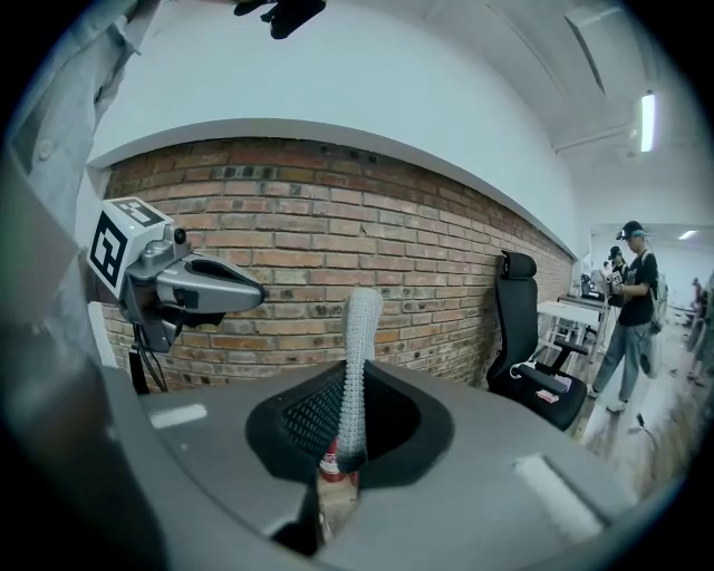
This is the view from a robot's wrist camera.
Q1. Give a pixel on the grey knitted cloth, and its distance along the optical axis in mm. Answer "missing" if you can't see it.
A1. <357, 358>, 92 mm

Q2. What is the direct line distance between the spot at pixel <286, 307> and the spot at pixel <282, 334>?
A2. 100 mm

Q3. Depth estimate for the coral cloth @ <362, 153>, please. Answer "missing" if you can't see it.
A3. missing

